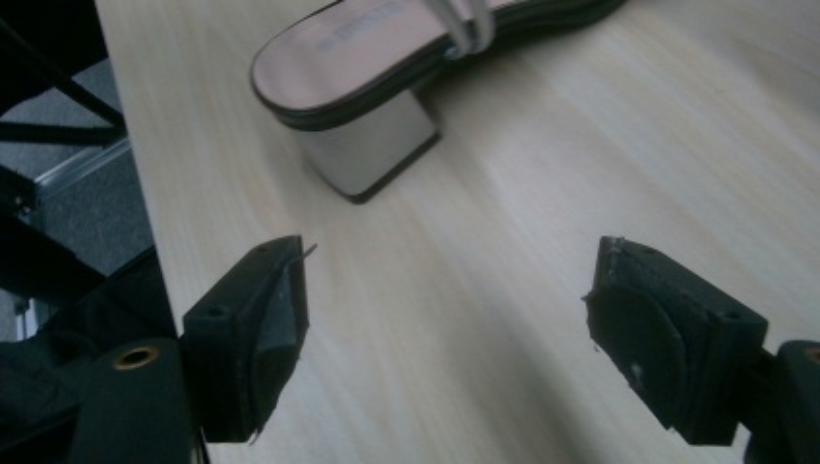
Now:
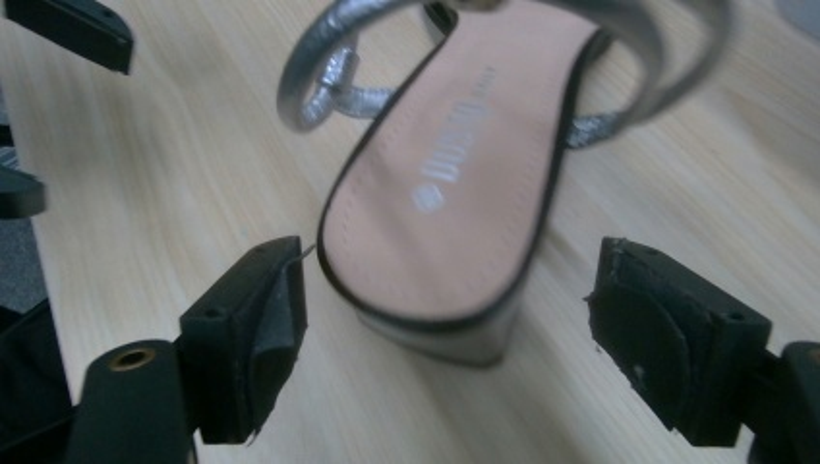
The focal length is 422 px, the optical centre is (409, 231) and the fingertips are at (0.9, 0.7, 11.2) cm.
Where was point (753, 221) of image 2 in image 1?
[754, 148]
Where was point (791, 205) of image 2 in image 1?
[792, 134]
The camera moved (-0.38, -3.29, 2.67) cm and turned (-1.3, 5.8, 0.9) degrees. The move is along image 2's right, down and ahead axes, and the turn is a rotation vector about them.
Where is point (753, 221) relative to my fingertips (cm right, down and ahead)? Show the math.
Match in image 1: (754, 148)
Lens distortion: small
Corrected for the turn = (754, 148) rotated by (1.3, -5.8, -0.9) degrees = (688, 140)
Shift in y = 140 - 221 = -81 px
Pixels from centre = 140 - 231 = -91 px
Depth = (focal length * move down - pixels from centre * move ahead) / shift = (422 * (-3.29) - (-91) * 2.67) / (-81) = (-1388.38 - (-242.97)) / (-81) = -1145.41 / (-81) = 14.1 cm
Right of the camera = (x - centre x) * depth / focal length = (753 - 409) * 14.1 / 422 = 11.5 cm
Down from the camera = (y - centre y) * depth / focal length = (221 - 231) * 14.1 / 422 = -0.3 cm
From the fingertips = (right, down, depth) - fingertips = (11.5, -0.3, 14.1) - (0.9, 0.7, 11.2) = (10.6, -1.0, 2.9) cm
Between the fingers? no
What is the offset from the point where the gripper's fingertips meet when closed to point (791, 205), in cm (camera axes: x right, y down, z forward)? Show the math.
Match in image 1: (792, 134)
Lens distortion: small
Corrected for the turn = (792, 134) rotated by (1.3, -5.8, -0.9) degrees = (721, 127)
Shift in y = 127 - 205 = -78 px
Pixels from centre = 127 - 231 = -104 px
Depth = (focal length * move down - pixels from centre * move ahead) / shift = (422 * (-3.29) - (-104) * 2.67) / (-78) = (-1388.38 - (-277.68)) / (-78) = -1110.7 / (-78) = 14.2 cm
Right of the camera = (x - centre x) * depth / focal length = (791 - 409) * 14.2 / 422 = 12.9 cm
Down from the camera = (y - centre y) * depth / focal length = (205 - 231) * 14.2 / 422 = -0.9 cm
From the fingertips = (right, down, depth) - fingertips = (12.9, -0.9, 14.2) - (0.9, 0.7, 11.2) = (12.0, -1.6, 3.0) cm
Between the fingers? no
